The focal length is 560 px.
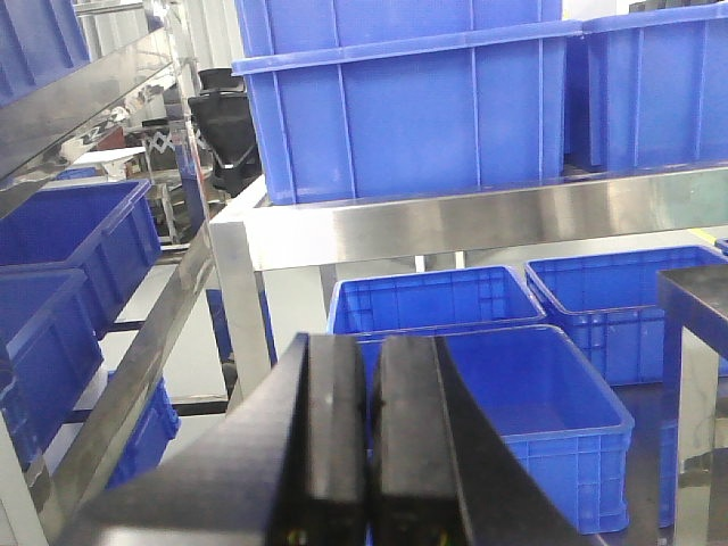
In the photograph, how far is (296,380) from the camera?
0.096m

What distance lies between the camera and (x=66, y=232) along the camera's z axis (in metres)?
1.225

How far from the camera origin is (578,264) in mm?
1362

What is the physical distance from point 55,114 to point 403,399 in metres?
0.802

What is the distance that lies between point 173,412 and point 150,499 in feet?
4.400

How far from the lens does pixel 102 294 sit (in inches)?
39.15

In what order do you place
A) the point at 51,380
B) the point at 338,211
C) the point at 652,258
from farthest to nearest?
1. the point at 652,258
2. the point at 51,380
3. the point at 338,211

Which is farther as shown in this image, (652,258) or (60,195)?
(652,258)

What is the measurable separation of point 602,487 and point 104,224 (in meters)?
0.910

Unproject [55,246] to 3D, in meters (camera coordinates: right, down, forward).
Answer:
(-0.656, -0.003, 1.237)

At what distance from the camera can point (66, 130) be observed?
776 mm

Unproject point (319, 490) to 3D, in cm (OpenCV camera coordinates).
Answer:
(-0.5, 3.4, 7.9)

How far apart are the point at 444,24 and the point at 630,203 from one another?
0.842 ft

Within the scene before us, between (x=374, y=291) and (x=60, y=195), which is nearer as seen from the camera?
(x=60, y=195)

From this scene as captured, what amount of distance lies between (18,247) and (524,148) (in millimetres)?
1113

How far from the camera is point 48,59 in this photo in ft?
3.283

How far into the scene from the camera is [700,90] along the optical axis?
1.938ft

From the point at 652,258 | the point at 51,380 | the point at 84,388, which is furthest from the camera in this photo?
the point at 652,258

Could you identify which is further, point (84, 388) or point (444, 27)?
point (84, 388)

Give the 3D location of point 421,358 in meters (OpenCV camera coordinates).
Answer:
(0.012, 0.020, 0.103)

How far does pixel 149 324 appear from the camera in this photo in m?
0.939

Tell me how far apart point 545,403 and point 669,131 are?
59.4cm

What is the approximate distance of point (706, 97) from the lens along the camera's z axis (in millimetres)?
597
